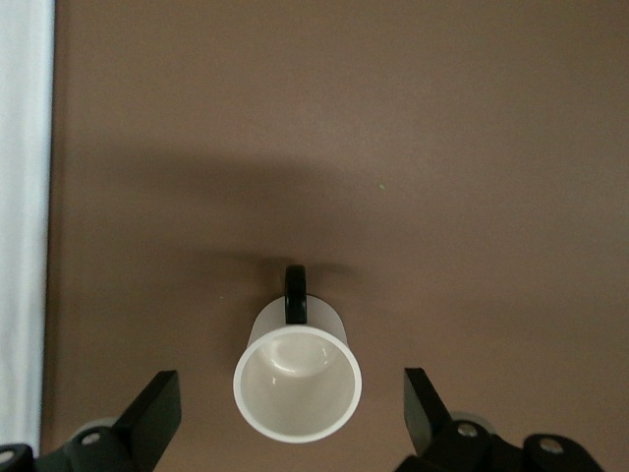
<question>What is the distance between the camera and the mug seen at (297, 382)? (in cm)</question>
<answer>The range from the camera to the mug seen at (297, 382) is 35.9 centimetres.</answer>
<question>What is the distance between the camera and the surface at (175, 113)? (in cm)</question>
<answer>The range from the camera to the surface at (175, 113) is 32.2 centimetres.</answer>
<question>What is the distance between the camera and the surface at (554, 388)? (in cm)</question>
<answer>The range from the camera to the surface at (554, 388) is 38.3 centimetres.</answer>
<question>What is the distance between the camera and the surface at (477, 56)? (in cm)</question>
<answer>The range from the camera to the surface at (477, 56) is 32.1 centimetres.</answer>
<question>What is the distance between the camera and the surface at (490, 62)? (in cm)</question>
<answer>The range from the camera to the surface at (490, 62) is 32.3 centimetres.</answer>
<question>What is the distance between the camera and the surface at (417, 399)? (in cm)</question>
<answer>The range from the camera to the surface at (417, 399) is 12.5 centimetres.</answer>
